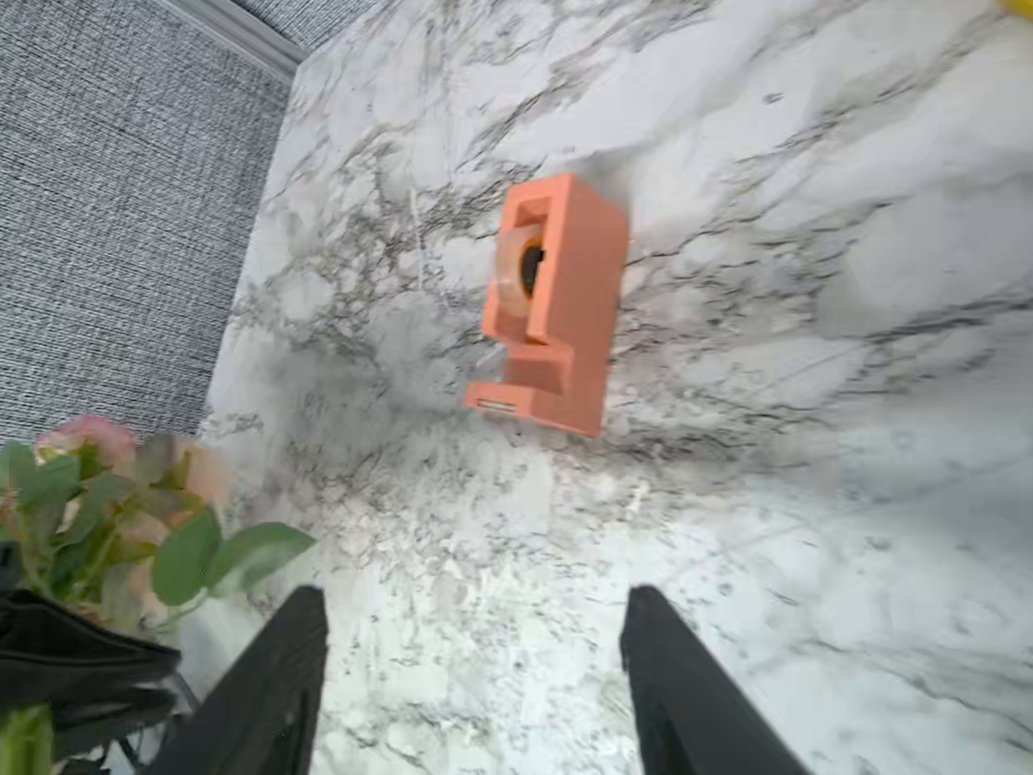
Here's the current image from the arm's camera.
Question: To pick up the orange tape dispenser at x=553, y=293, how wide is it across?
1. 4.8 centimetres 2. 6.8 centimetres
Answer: 2

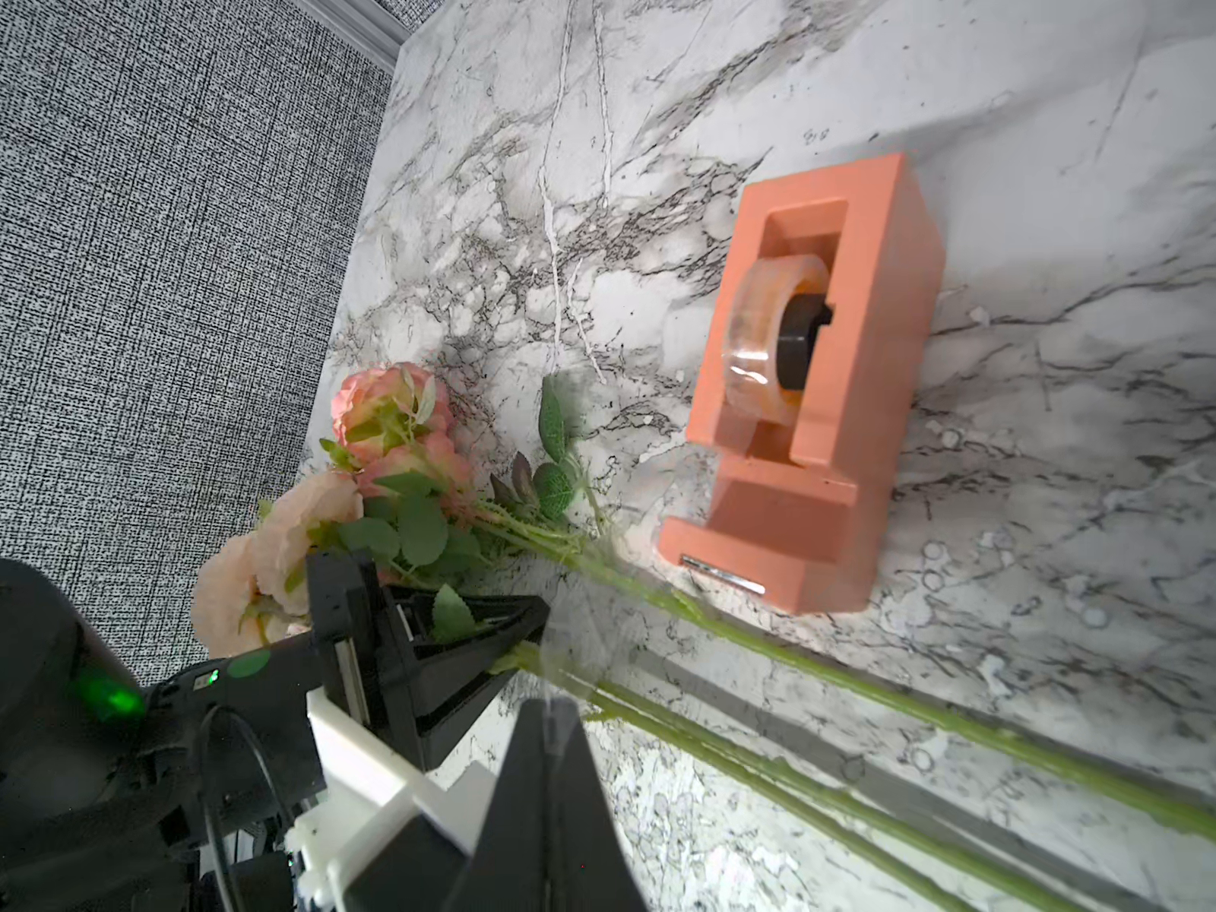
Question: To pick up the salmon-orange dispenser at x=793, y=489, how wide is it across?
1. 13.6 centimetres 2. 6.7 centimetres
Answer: 2

